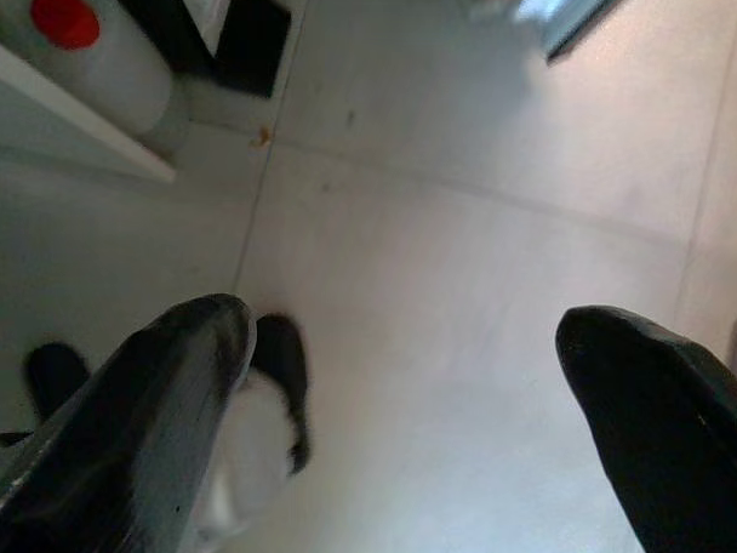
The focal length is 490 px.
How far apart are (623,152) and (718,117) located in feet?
0.493

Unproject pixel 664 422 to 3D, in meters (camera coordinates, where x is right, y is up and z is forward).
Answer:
(0.043, -0.021, 0.072)

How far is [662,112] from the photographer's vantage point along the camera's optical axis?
2.235 ft

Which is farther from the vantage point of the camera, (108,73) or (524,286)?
(524,286)

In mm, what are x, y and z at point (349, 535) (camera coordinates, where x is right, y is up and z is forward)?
(-27, -359, 683)

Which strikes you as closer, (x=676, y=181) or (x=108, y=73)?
(x=108, y=73)

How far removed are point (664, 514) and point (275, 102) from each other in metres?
0.651

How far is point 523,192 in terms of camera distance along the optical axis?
67.6cm

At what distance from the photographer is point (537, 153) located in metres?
0.672

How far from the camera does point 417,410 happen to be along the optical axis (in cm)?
68.1

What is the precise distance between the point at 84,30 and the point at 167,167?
8.69 inches

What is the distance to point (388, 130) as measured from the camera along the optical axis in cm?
65.9

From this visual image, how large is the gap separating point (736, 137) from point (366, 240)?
54.5cm

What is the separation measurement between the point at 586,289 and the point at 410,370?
0.274 meters

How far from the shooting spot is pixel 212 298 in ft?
0.306

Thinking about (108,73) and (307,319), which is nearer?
(108,73)

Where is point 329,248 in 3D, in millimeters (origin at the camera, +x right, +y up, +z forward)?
(-54, 38, 659)

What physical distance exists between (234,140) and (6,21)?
278 mm

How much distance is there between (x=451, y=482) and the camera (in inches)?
27.33

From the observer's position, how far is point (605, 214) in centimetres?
68.3

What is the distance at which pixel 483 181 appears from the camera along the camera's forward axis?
671 mm
